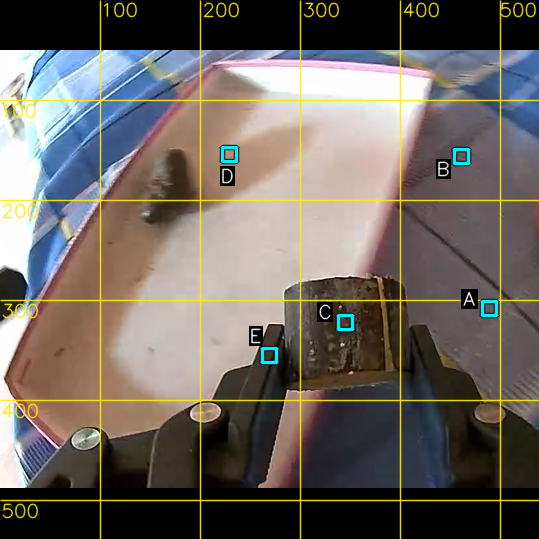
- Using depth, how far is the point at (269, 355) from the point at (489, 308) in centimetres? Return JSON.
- {"estimate_cm": 13.1}
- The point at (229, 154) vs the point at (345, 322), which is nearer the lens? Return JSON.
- {"estimate": "point at (345, 322)"}
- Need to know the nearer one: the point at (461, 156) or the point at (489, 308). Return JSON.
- {"estimate": "point at (489, 308)"}
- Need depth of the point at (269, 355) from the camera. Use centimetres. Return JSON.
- {"estimate_cm": 10.4}
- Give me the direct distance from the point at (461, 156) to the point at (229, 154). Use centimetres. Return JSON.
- {"estimate_cm": 16.2}
